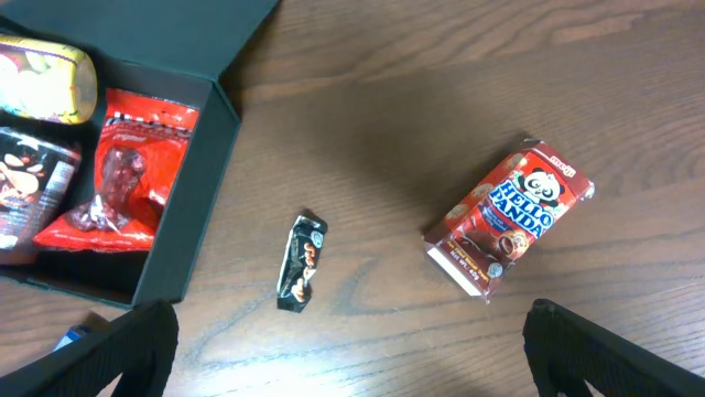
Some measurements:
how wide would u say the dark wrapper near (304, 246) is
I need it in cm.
Approximately 3.1 centimeters

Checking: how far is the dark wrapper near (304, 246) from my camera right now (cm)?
Approximately 31.3 centimeters

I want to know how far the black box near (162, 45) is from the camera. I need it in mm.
Approximately 290 millimeters

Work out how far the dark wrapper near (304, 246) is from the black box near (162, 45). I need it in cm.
Approximately 20.3 centimeters

